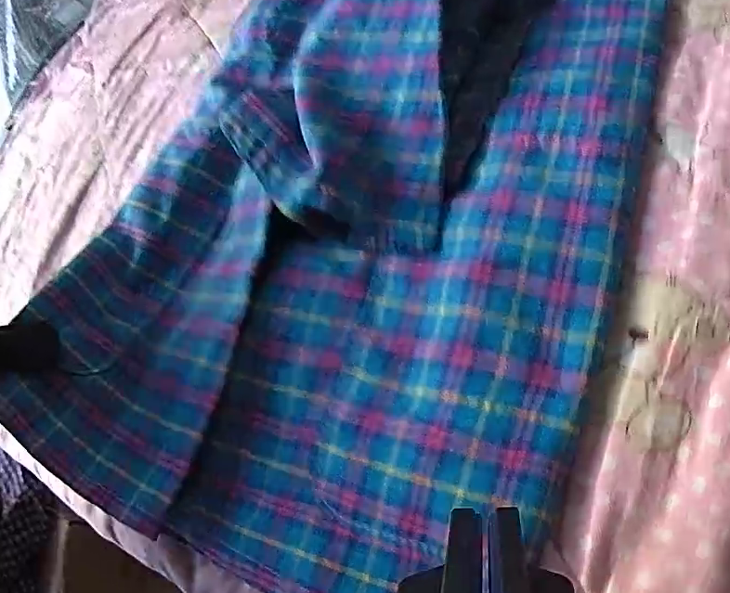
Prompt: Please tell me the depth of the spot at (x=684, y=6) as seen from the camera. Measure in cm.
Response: 32.7

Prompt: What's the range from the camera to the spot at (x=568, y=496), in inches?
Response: 9.0

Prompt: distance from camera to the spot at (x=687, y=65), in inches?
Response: 12.0

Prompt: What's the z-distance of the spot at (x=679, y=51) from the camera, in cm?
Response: 31.4

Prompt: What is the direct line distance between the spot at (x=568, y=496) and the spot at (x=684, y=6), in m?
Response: 0.347

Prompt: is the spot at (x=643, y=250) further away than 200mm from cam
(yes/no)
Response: yes

